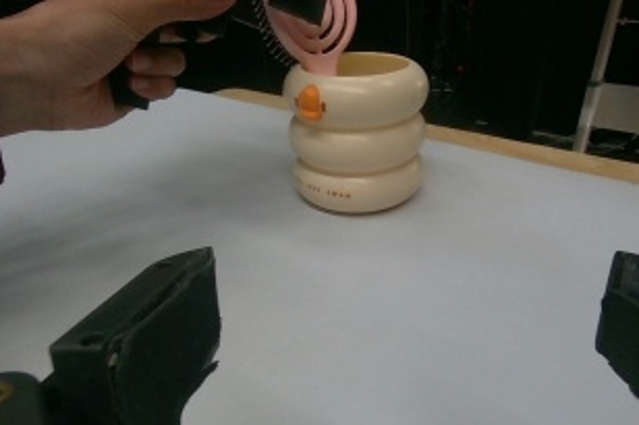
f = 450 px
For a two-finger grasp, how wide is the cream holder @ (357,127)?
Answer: It measures about 9.6 cm.
